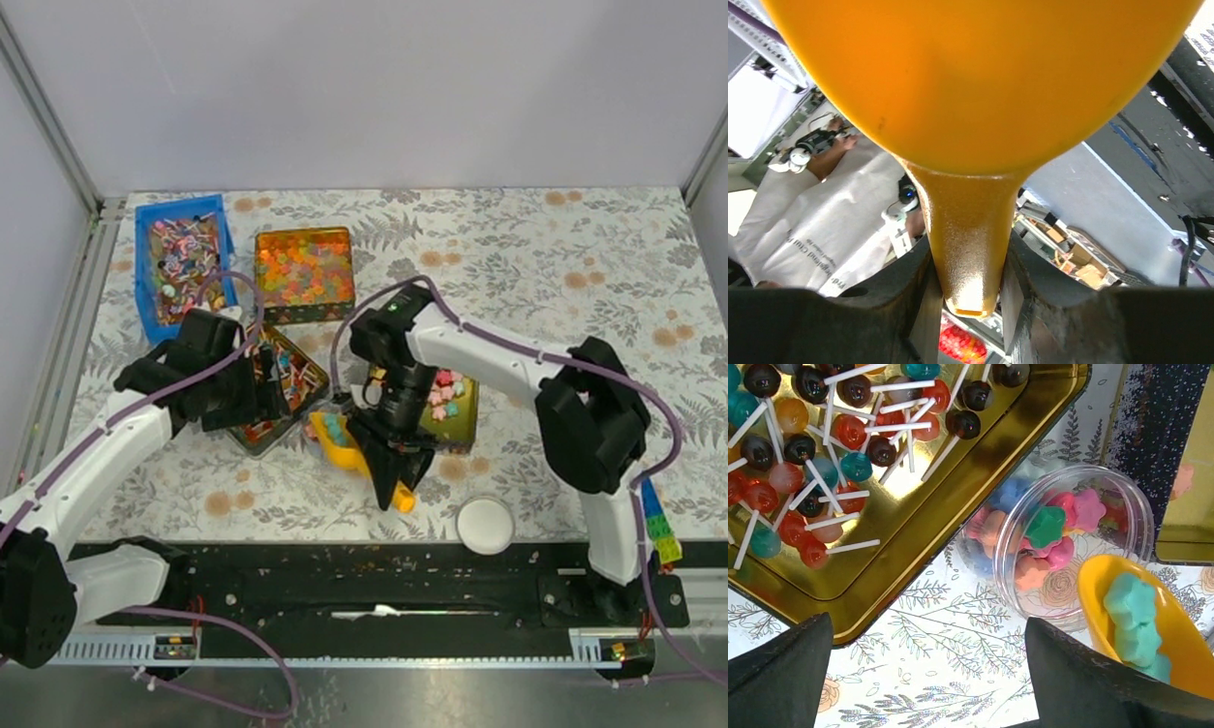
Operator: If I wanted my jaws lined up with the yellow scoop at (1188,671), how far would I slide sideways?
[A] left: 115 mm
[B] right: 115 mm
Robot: [B] right: 115 mm
